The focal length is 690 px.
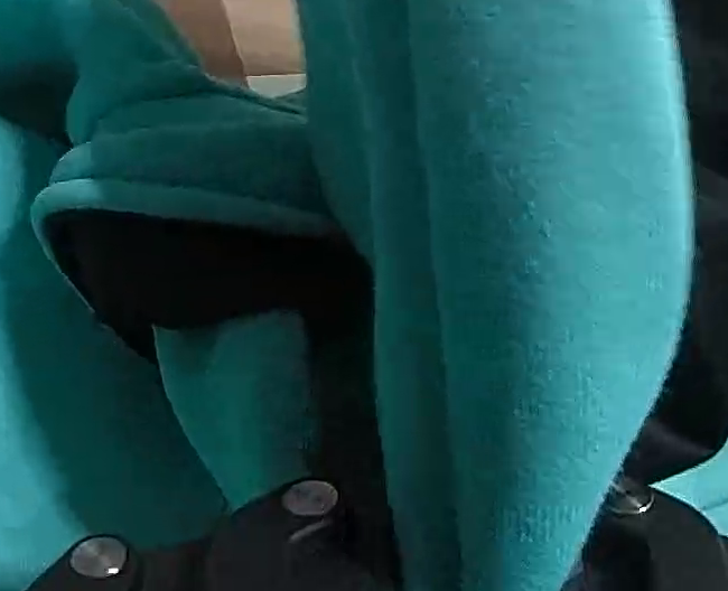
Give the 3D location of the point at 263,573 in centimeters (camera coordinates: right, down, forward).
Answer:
(-1.2, 3.3, 7.5)

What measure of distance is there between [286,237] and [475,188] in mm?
64

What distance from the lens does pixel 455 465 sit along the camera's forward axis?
73mm

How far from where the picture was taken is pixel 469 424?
70 millimetres

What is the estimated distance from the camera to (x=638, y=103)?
58 millimetres

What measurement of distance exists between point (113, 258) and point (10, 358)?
49mm

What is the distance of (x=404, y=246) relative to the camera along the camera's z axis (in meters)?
0.073

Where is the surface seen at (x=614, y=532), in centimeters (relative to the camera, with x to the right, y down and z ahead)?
(3.1, 3.1, 8.0)

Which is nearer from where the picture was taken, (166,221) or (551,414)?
(551,414)

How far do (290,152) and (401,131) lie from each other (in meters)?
0.058

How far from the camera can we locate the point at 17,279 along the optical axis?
0.163 meters

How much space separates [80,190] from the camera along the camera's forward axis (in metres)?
0.133

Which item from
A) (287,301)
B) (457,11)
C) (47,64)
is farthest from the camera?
(47,64)

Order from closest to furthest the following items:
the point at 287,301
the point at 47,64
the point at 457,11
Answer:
the point at 457,11 < the point at 287,301 < the point at 47,64

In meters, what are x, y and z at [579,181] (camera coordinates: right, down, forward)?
(0.020, -0.010, 0.061)

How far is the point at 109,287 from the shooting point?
0.139 m

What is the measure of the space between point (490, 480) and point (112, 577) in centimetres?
4.7

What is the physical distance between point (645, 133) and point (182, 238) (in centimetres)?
9.4

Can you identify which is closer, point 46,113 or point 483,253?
point 483,253

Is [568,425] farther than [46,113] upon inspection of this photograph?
No

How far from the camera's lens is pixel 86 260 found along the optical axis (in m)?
0.139

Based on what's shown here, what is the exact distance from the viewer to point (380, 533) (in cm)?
8.4
